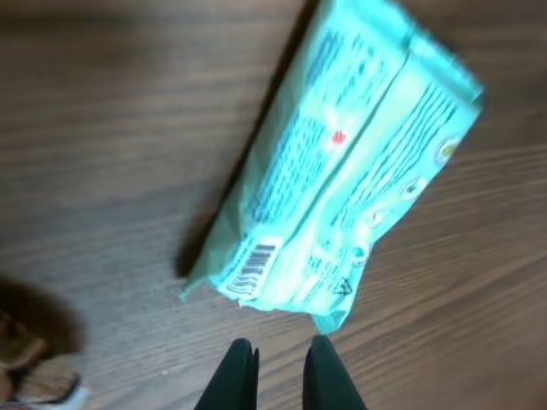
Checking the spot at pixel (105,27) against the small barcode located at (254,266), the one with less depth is the spot at pixel (105,27).
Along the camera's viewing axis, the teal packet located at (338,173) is 0.15 metres out.
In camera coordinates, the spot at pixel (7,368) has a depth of 0.14 metres.
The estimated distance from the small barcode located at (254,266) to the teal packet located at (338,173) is 0.05 metres.
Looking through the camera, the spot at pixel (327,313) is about 0.18 metres away.
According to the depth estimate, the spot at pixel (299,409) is 0.06 metres from the camera.
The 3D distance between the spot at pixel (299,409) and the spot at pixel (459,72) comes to 0.12 metres.
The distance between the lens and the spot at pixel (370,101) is 0.14 metres.
